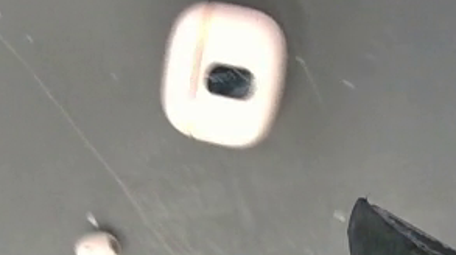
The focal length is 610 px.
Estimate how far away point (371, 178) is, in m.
0.238
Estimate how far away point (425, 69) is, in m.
0.224
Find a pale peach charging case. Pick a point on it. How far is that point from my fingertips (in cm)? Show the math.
Where the fingertips would meet: pixel (168, 216), depth ≈ 14.9 cm
Pale peach charging case: pixel (217, 34), depth ≈ 22.6 cm
Ahead = object depth − fingertip depth = 22.6 − 14.9 = 7.7 cm
Right of the fingertips ≈ 1.6 cm
Down from the fingertips ≈ -5.7 cm
Distance = √(ahead² + right² + down²) = √(7.7² + 1.6² + (-5.7)²) = 9.7 cm
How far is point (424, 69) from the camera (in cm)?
22.4
